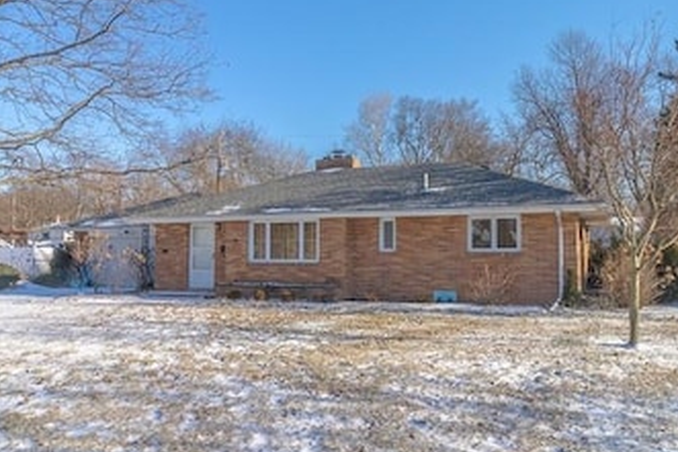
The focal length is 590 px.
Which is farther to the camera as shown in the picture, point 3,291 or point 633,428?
point 3,291

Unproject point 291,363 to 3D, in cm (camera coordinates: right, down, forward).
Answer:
(-57, 170, 722)

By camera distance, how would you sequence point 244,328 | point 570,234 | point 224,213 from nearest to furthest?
point 244,328, point 570,234, point 224,213

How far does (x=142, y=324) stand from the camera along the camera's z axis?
10.9 m

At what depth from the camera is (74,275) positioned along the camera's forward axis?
22.8 metres

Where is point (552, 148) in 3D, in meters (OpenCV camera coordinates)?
(11.02, -3.98, 30.05)

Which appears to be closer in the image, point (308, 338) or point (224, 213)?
point (308, 338)

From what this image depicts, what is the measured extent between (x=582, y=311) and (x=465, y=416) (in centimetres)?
903

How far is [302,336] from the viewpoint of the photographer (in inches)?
369

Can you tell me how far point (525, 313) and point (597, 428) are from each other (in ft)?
26.2

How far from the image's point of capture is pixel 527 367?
682cm

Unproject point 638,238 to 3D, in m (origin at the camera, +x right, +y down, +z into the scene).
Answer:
(4.58, 0.20, 8.83)

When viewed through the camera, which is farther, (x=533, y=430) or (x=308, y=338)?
(x=308, y=338)

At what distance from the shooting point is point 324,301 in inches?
621

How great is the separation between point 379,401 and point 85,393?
2951 millimetres

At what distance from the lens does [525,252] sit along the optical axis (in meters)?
14.4

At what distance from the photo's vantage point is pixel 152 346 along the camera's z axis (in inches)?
331

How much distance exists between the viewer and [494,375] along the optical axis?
254 inches

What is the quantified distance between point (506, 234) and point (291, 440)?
11252 millimetres

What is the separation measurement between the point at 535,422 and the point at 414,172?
1427 centimetres

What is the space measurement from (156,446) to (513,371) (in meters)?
4.02

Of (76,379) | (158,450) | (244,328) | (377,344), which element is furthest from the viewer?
(244,328)

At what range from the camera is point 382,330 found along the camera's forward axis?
10.0 m
